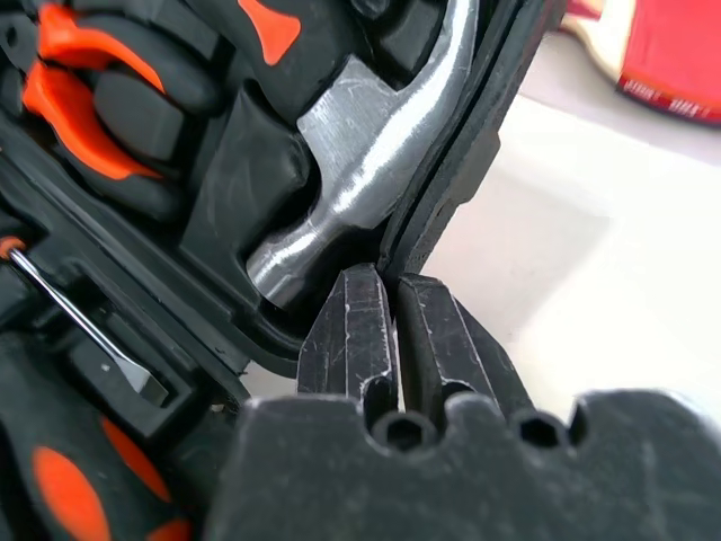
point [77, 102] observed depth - 14 centimeters
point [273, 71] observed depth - 10 centimeters
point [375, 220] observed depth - 9 centimeters
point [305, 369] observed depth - 6 centimeters
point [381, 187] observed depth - 9 centimeters
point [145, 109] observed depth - 13 centimeters
